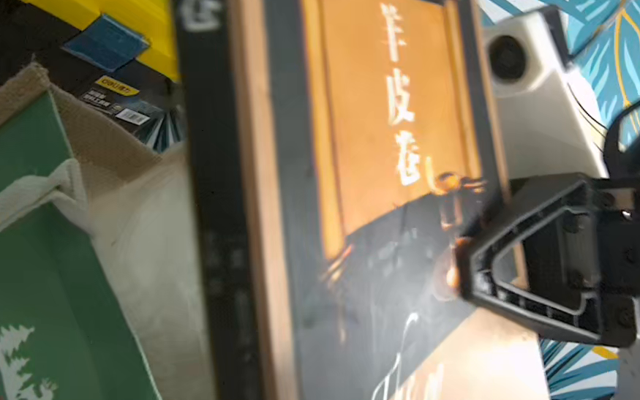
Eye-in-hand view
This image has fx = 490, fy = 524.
Please report the distance between the lens and pixel column 80, row 338. Roughly is fine.
Its depth is about 26 centimeters.
Please report the distance between the lens and pixel column 262, row 141. Roughly is fine.
Its depth is about 9 centimeters.
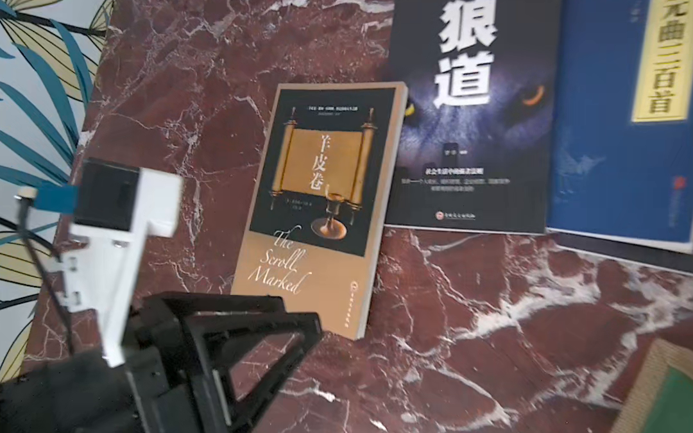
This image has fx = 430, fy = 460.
Please report the distance between the lens and pixel column 252, row 427. Roughly is fine.
Its depth is about 23 centimeters.
Please report the distance between the lens and pixel column 248, row 417. Roughly is fine.
Its depth is about 22 centimeters.
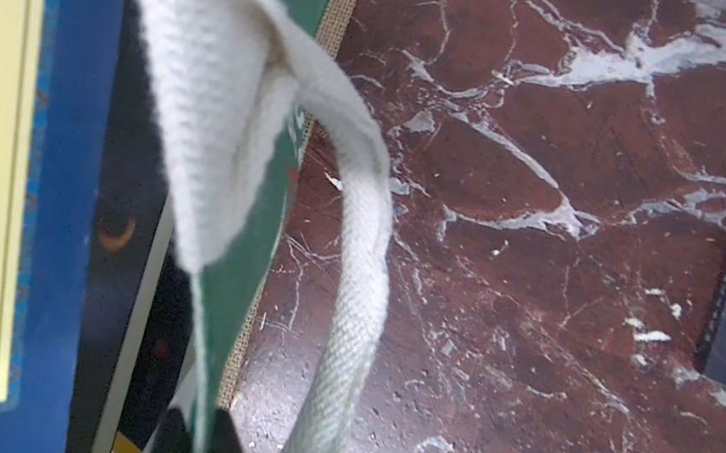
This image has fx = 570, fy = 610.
Please report the distance between the lens and pixel column 241, row 299. Roughly is fine.
Its depth is about 10 centimeters.
Please report the distance between the lens and pixel column 579, row 117. Roughly is fine.
Its depth is about 30 centimeters.
